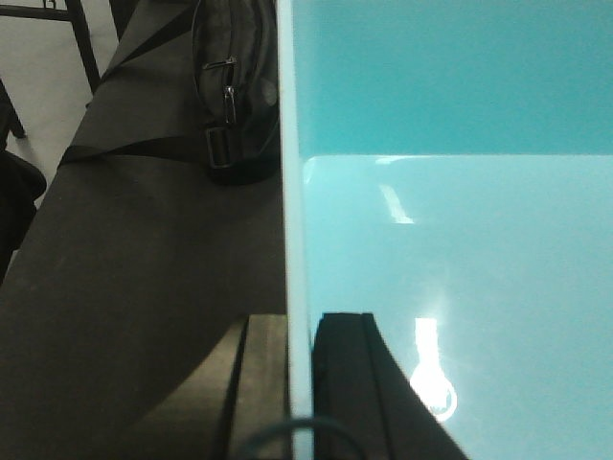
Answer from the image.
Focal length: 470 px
<question>Any blue bin in view? (yes/no)</question>
<answer>yes</answer>
<question>Find the bag. Give the pixel, then the depth in cm.</question>
<answer>(236, 85), 56.4 cm</answer>
<question>Find the distance between point (563, 185) and the camera. Measure in cm. Reply in plain English.</question>
<answer>Depth: 22.1 cm.</answer>
